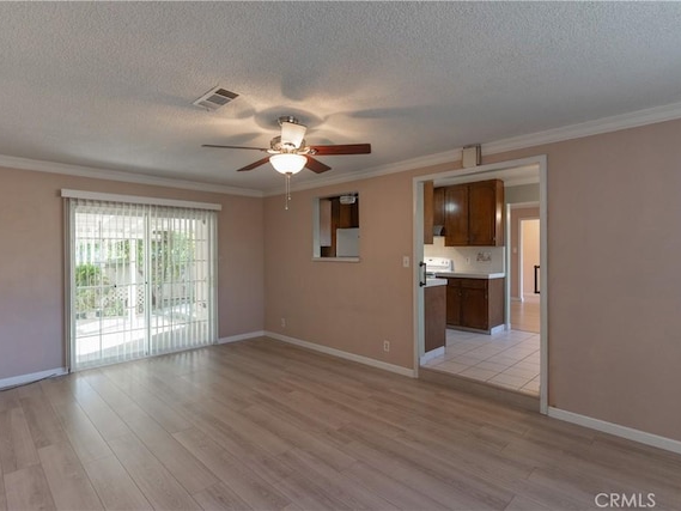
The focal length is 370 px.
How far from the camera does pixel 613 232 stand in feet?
9.61

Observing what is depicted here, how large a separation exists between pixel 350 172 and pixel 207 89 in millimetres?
2608

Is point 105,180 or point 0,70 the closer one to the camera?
point 0,70

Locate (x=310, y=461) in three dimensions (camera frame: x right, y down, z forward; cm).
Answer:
(-21, 140, 249)

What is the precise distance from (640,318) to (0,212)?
5934mm

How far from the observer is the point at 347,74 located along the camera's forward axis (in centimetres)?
212

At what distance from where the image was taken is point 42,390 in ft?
11.9

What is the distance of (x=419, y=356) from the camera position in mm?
4128

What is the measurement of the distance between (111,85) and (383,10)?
171cm

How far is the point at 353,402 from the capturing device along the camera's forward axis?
345cm

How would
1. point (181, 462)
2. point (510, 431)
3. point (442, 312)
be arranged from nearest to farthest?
point (181, 462)
point (510, 431)
point (442, 312)

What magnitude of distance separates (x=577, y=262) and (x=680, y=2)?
6.40 ft

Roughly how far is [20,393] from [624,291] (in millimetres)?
5492

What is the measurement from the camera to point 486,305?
571 cm

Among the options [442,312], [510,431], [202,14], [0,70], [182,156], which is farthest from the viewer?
[442,312]

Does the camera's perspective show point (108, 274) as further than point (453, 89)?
Yes

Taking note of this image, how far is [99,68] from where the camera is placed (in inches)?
79.2

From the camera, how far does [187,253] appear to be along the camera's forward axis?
5248mm

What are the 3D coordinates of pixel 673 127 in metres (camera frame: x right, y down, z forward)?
(2.37, -0.91, 2.70)

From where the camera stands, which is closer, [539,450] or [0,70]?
[0,70]

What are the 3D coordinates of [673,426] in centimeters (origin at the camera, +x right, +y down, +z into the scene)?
(235, 121, 268)

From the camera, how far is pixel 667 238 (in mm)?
2715

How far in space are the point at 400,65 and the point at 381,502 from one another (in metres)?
2.45
